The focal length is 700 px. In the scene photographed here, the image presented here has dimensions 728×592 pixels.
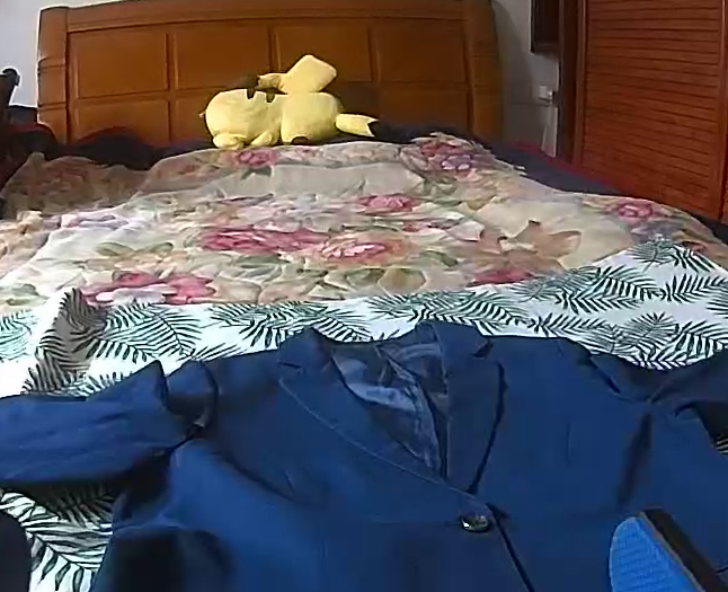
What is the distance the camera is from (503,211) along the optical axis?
1306mm

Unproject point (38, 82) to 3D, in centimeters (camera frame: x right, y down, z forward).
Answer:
(-97.1, -65.1, 185.5)

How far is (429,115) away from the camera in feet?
6.887

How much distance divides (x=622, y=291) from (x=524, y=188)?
2.043 feet

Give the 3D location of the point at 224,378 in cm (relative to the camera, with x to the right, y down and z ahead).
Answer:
(-13.4, 7.9, 65.5)

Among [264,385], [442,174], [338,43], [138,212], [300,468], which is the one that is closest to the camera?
[300,468]

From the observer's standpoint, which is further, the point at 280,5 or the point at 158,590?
the point at 280,5

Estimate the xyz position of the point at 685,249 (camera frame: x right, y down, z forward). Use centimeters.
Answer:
(47.5, -7.0, 94.3)

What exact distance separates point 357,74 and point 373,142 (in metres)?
0.313

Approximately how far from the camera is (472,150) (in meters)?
1.879

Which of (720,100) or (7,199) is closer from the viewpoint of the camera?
(720,100)

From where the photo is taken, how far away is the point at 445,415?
2.015ft

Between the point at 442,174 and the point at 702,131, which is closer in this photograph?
the point at 702,131

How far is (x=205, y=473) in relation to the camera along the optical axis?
477 millimetres

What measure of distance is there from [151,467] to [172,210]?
1.008 metres

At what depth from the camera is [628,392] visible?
1.993 feet

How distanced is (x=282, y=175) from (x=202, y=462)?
126.5 cm

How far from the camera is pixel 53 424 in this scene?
1.721 feet

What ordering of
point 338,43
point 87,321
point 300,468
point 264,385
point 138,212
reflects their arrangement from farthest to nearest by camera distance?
point 338,43 → point 138,212 → point 87,321 → point 264,385 → point 300,468

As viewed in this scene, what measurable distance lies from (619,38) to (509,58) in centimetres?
64.9

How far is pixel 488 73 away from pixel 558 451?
1809 mm

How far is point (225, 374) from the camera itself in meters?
0.661

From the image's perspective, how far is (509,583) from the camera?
1.257ft
